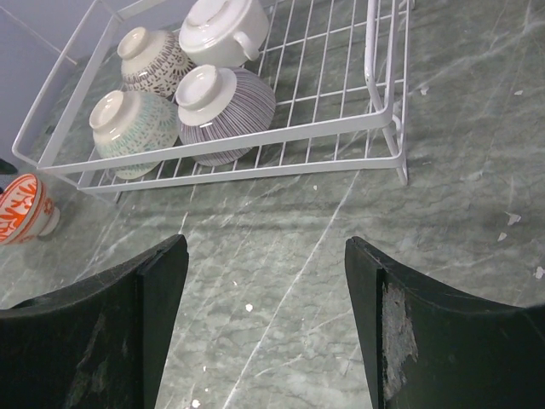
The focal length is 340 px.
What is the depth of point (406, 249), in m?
0.270
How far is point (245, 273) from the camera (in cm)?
33.0
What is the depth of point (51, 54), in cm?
77.0
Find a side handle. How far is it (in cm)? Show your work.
Pixel: (248, 46)
Endpoints: (238, 32), (256, 58)
Size in pixels = sqrt((256 - 238)**2 + (58 - 32)**2) = 32 px
Actual size ~ 3.3 cm
Distance = focal length * actual size / size in pixels = 340 * 3.3 / 32 = 35.1 cm
